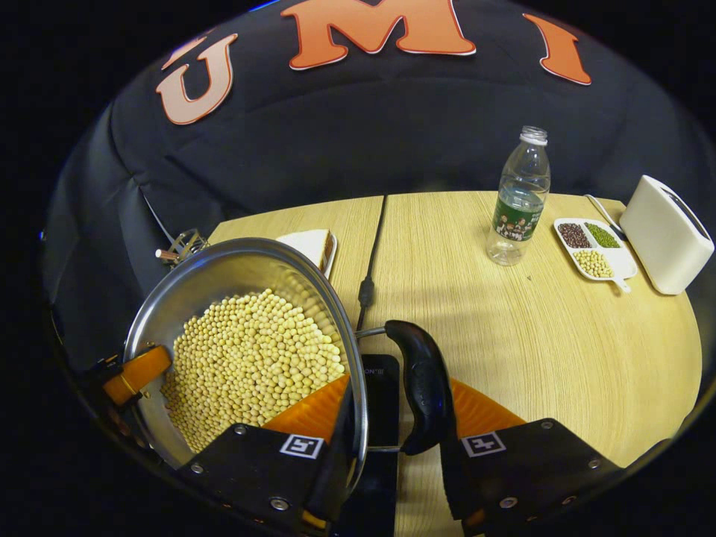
### what is distance of the spot at pixel <497, 235> to the camera
Round it.
about 29 centimetres

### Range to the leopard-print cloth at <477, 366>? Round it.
no leopard-print cloth in view

### I wonder if the spot at pixel <425, 199> is further away from the camera than the steel pot at <231, 261>. Reply YES or NO.
YES

### Give me the depth of the wooden table at <544, 335>. Round it.
about 22 centimetres

